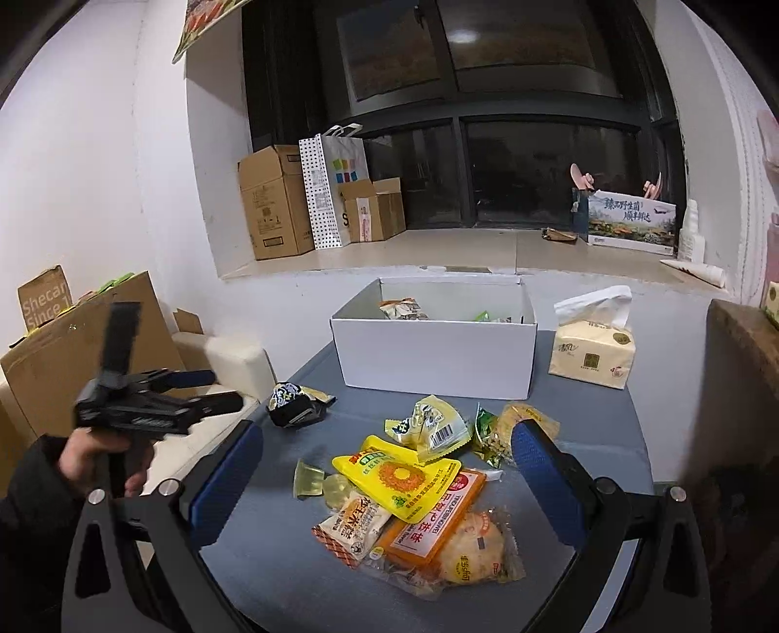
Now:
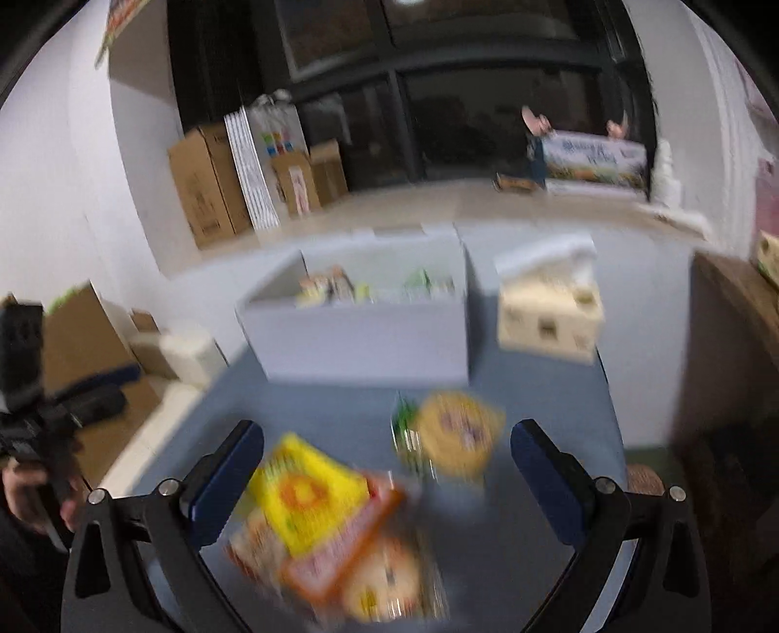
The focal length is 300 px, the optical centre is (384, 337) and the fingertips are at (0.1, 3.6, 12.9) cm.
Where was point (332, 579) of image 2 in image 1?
[435, 546]
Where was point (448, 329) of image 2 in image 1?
[519, 351]
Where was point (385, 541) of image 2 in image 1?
[475, 517]
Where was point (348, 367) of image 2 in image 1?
[428, 379]
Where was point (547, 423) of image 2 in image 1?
[589, 436]
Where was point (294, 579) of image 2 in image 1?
[397, 548]
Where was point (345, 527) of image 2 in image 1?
[442, 504]
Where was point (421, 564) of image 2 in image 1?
[504, 537]
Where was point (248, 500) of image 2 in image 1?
[339, 484]
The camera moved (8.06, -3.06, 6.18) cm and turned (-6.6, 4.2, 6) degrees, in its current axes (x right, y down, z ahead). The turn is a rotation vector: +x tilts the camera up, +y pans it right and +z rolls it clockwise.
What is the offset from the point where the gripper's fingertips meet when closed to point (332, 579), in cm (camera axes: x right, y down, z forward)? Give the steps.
Same point in image 1: (435, 546)
Lens distortion: too large to triangulate
Estimated depth ≈ 16.1 cm
Right of the camera ≈ -3.7 cm
Down from the camera ≈ 17.5 cm
Offset = (right, down, depth) - fingertips = (-3.7, 17.5, 16.1) - (0.1, 3.6, 12.9) = (-3.8, 13.9, 3.2) cm
Between the fingers? no
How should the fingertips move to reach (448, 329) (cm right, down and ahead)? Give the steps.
Same point in image 1: (519, 351)
Lens distortion: too large to triangulate
Estimated depth ≈ 30.5 cm
Right of the camera ≈ 6.7 cm
Down from the camera ≈ -0.8 cm
Offset = (right, down, depth) - fingertips = (6.7, -0.8, 30.5) - (0.1, 3.6, 12.9) = (6.6, -4.4, 17.6) cm
Between the fingers? no
